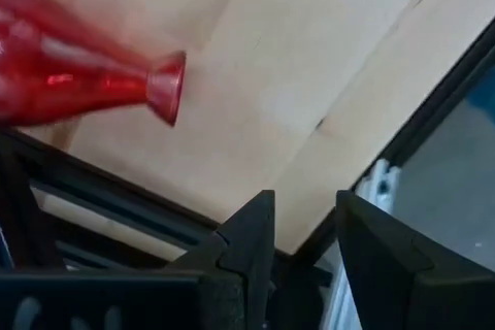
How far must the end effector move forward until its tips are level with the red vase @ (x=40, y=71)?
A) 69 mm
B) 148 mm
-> A) 69 mm
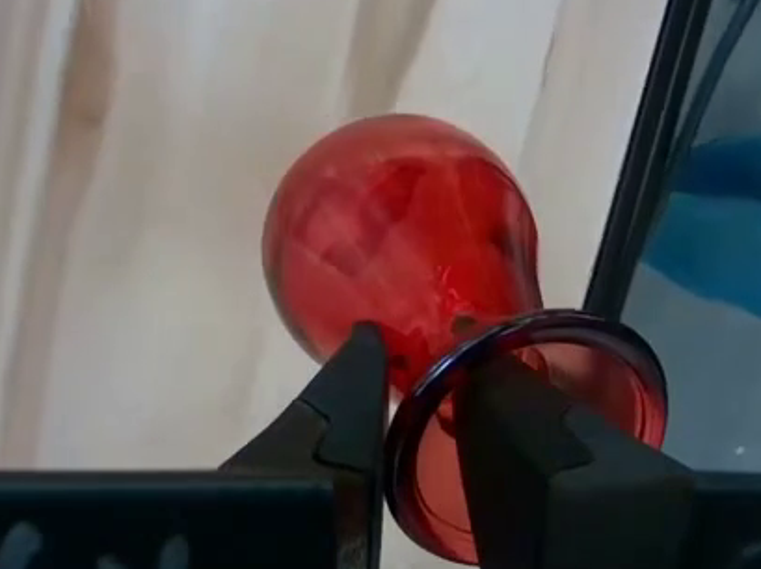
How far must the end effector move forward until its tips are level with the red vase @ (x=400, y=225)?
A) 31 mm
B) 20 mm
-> B) 20 mm
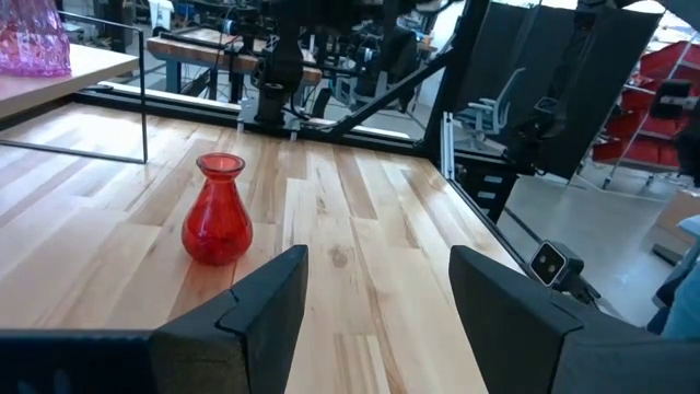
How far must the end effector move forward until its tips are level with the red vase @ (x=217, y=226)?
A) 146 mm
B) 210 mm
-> B) 210 mm
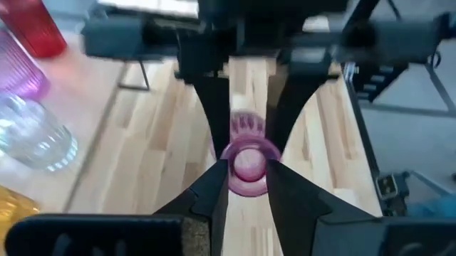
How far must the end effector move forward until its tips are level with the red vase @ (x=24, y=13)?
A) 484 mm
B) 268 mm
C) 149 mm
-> B) 268 mm
